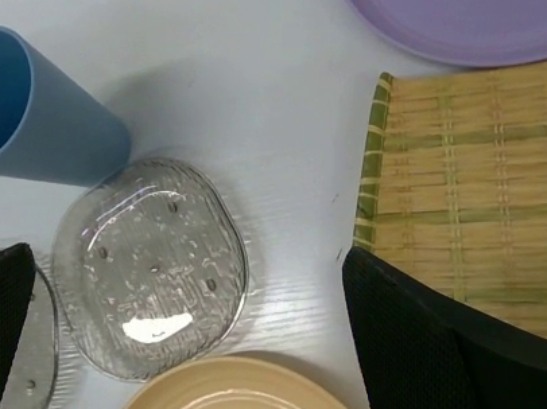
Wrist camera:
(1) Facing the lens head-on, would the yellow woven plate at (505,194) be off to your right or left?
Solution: left
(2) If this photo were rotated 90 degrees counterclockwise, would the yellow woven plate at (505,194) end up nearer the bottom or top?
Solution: top
